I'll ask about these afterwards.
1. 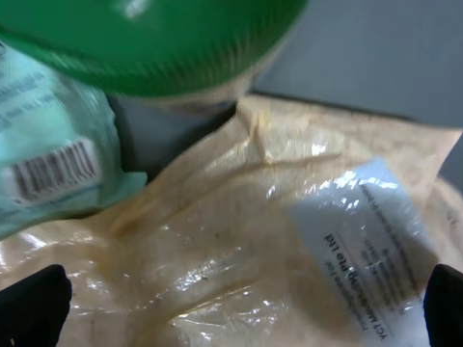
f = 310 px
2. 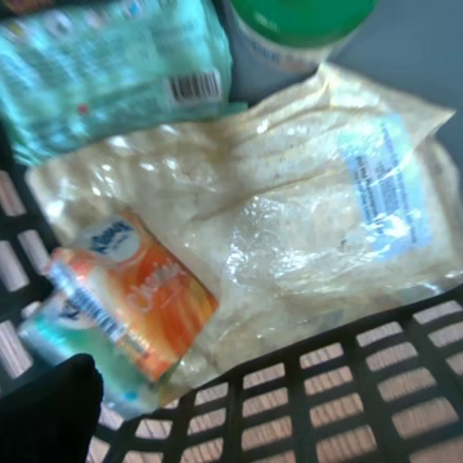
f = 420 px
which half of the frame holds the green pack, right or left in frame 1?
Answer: Left
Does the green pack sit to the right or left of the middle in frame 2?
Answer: Left
